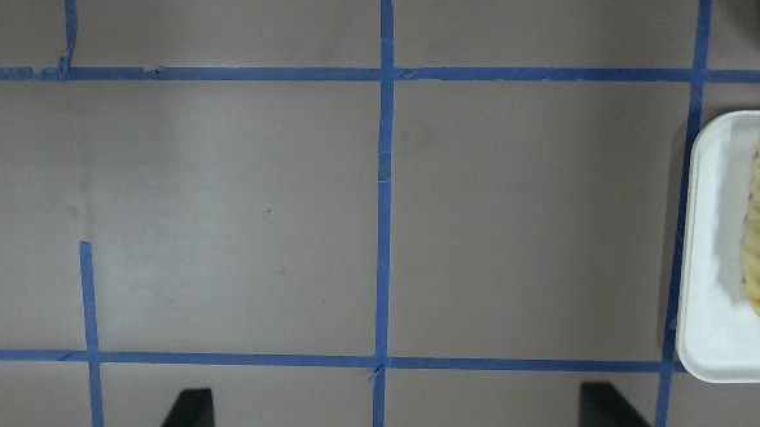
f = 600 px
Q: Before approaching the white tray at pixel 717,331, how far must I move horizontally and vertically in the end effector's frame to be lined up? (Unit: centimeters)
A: right by 29.0 cm and down by 9.5 cm
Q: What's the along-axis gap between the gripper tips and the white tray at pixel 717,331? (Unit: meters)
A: 0.322 m
